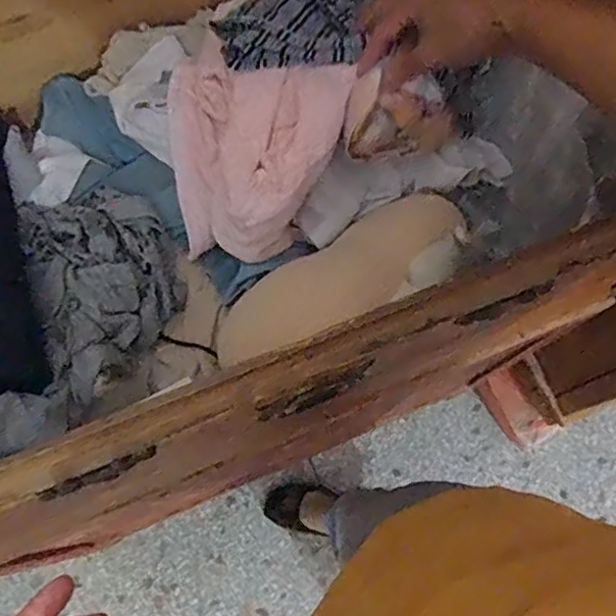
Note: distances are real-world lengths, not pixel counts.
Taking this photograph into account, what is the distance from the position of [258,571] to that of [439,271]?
2.755 ft

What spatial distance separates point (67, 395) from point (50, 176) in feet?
0.75

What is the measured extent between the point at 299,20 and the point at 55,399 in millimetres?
384

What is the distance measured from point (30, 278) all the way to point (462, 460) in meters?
0.91

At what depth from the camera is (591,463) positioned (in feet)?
4.01

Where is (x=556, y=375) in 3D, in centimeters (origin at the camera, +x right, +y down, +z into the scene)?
(40.3, 11.0, 99.2)

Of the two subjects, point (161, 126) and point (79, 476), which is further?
point (161, 126)

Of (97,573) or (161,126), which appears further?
(97,573)

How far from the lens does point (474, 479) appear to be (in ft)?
3.92

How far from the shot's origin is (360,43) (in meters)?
0.51

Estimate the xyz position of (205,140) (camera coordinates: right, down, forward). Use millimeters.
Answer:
(-98, -161, 586)

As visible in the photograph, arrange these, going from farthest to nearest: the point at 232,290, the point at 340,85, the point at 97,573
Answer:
the point at 97,573 → the point at 232,290 → the point at 340,85

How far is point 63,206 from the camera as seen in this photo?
0.59 metres

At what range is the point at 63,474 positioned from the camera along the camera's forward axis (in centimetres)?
33.6

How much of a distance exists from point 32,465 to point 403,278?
31.4 centimetres

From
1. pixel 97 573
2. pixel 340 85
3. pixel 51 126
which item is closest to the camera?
pixel 340 85

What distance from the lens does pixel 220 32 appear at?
0.54 metres

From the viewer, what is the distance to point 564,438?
4.046 feet

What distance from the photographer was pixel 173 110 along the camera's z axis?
58.8cm

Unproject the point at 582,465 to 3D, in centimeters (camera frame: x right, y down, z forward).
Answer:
(54.9, 31.5, 122.2)

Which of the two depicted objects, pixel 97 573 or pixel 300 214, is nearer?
pixel 300 214

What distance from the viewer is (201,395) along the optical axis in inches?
13.53

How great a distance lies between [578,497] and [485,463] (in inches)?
7.58
